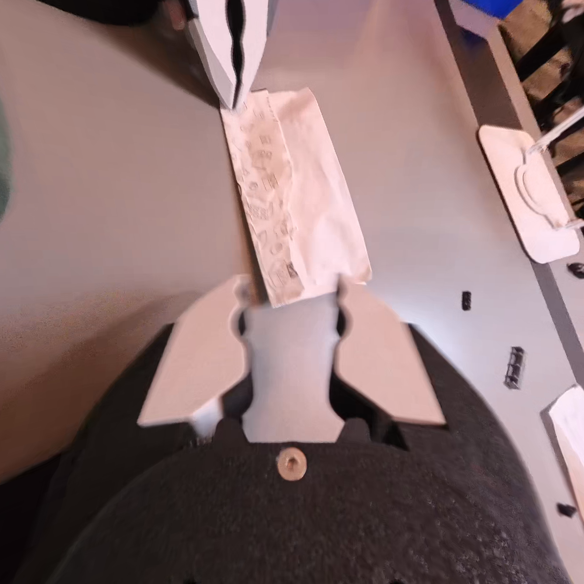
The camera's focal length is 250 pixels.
How far does the camera sit from the bag near (309,196)? Answer: 19.9 cm
How far does the camera sit from pixel (566,234)? Answer: 39.6 cm
How far does the camera sit from pixel (424,186)? Answer: 29.9 cm
